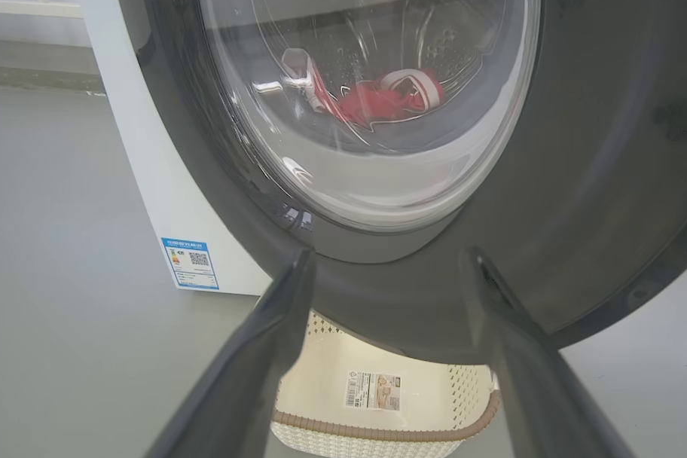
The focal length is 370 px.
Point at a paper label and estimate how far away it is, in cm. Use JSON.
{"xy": [373, 392], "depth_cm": 54.8}
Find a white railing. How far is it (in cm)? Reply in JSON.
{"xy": [38, 7], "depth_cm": 106.0}
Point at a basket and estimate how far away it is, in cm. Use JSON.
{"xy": [433, 410], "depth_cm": 53.4}
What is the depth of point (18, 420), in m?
0.457
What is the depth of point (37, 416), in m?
0.465
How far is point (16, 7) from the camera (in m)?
1.050
